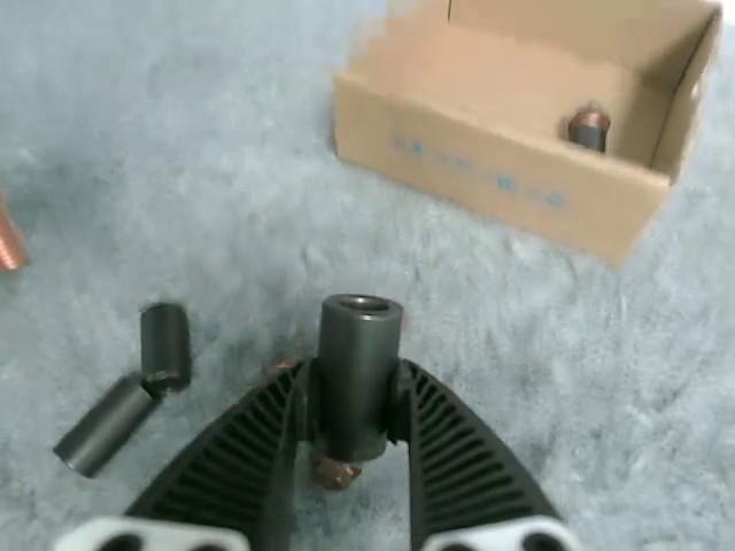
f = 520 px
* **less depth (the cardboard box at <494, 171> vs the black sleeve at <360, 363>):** the black sleeve
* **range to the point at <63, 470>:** 18.9 cm
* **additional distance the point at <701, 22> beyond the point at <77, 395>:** 6.7 cm
